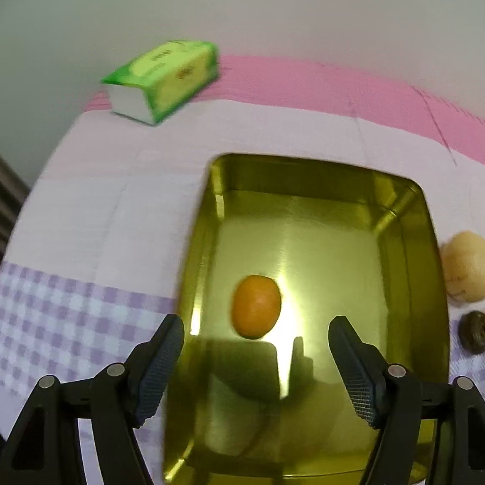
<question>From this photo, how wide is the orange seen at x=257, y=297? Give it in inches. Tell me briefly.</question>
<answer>Probably around 1.2 in.</answer>
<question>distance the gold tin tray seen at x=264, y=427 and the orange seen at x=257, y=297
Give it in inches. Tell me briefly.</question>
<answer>~3.8 in</answer>
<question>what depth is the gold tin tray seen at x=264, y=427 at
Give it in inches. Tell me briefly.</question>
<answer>6.0 in or so.</answer>
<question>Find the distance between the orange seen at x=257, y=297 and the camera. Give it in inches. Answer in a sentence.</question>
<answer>Its depth is about 6.3 in.</answer>
